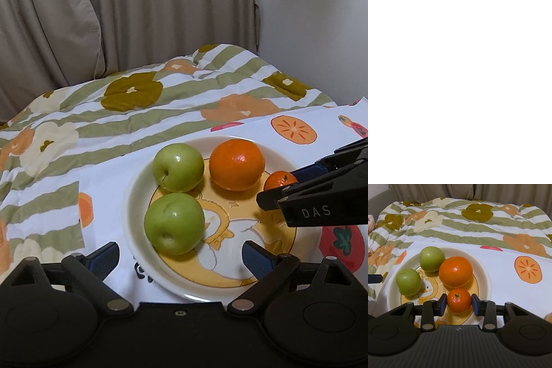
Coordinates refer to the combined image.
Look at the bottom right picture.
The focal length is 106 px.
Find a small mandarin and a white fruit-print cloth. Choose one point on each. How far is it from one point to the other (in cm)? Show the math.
Small mandarin: at (459, 301), depth ≈ 12.3 cm
White fruit-print cloth: at (506, 271), depth ≈ 22.3 cm
Offset across the image ≈ 11.4 cm
Depth offset = 22.3 - 12.3 = 10.0 cm
Distance = √(offset across the image² + depth offset²) = √(11.4² + 10.0²) = 15.2 cm
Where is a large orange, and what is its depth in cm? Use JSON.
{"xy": [456, 271], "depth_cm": 17.2}
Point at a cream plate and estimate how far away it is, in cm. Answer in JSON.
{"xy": [485, 274], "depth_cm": 18.5}
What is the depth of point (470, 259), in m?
0.214
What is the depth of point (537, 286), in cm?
19.1
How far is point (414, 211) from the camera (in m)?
0.939
